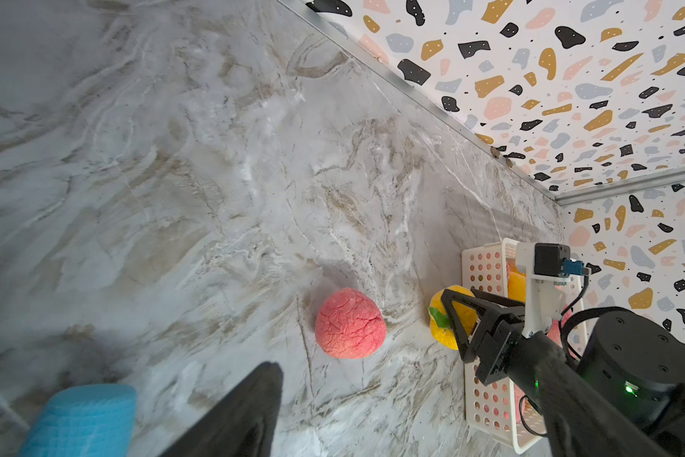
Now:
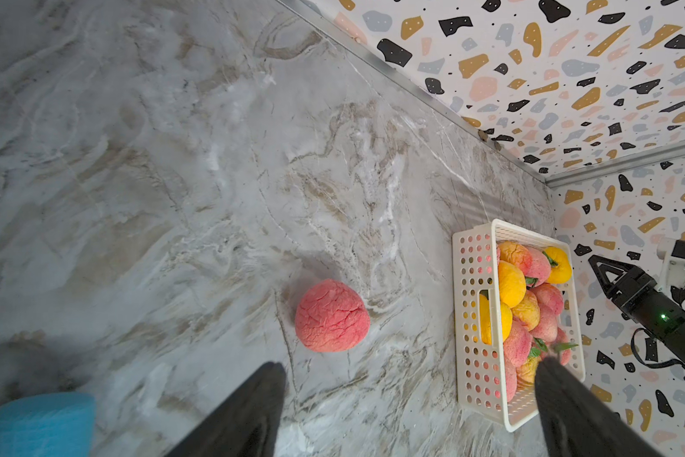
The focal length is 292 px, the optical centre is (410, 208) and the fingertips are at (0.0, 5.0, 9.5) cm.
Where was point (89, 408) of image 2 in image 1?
[131, 399]
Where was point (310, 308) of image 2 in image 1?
[331, 315]
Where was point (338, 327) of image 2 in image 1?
[357, 335]
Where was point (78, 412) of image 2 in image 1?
[122, 402]
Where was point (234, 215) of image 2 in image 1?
[263, 223]
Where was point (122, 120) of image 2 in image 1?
[169, 133]
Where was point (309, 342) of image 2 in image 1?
[329, 348]
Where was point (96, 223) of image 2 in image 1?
[143, 227]
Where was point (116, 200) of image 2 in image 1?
[161, 206]
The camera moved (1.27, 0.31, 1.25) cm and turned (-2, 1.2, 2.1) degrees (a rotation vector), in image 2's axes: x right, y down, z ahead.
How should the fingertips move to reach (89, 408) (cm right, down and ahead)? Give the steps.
Same point in image 1: (131, 399)
Lens distortion: small
Without the rotation = (131, 399) rotated by (2, -1.2, -2.1) degrees = (133, 398)
Disparity in x = 133 - 89 = 44 px
Pixels from centre = 133 - 410 = -277 px
Depth = (focal length * move right - pixels from centre * move ahead) / disparity = (292 * 1.27 - (-277) * 1.25) / 44 = (370.84 - (-346.25)) / 44 = 717.09 / 44 = 16.3 cm
Right of the camera ≈ -18.0 cm
Down from the camera ≈ 10.4 cm
Offset = (right, down, depth) - fingertips = (-18.0, 10.4, 16.3) - (0.0, 5.0, 9.5) = (-18.0, 5.4, 6.8) cm
Between the fingers? no
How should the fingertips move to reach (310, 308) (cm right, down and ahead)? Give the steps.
Same point in image 1: (331, 315)
Lens distortion: small
Without the rotation = (331, 315) rotated by (2, -1.2, -2.1) degrees = (329, 307)
Disparity in x = 329 - 310 = 19 px
Pixels from centre = 329 - 410 = -81 px
Depth = (focal length * move right - pixels from centre * move ahead) / disparity = (292 * 1.27 - (-81) * 1.25) / 19 = (370.84 - (-101.25)) / 19 = 472.09 / 19 = 24.8 cm
Right of the camera ≈ -8.5 cm
Down from the camera ≈ 8.0 cm
Offset = (right, down, depth) - fingertips = (-8.5, 8.0, 24.8) - (0.0, 5.0, 9.5) = (-8.5, 3.0, 15.3) cm
Between the fingers? no
